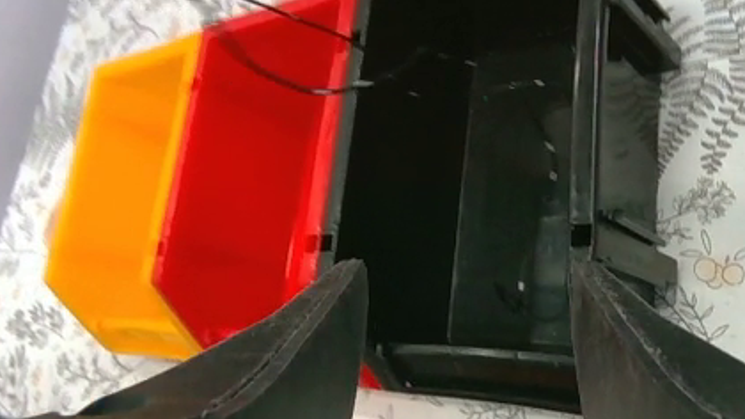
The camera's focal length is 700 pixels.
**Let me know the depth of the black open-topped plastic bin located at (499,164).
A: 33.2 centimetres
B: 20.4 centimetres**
A

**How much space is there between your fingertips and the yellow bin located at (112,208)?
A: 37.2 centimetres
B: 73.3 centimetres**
A

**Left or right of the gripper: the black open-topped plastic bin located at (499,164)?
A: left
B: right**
B

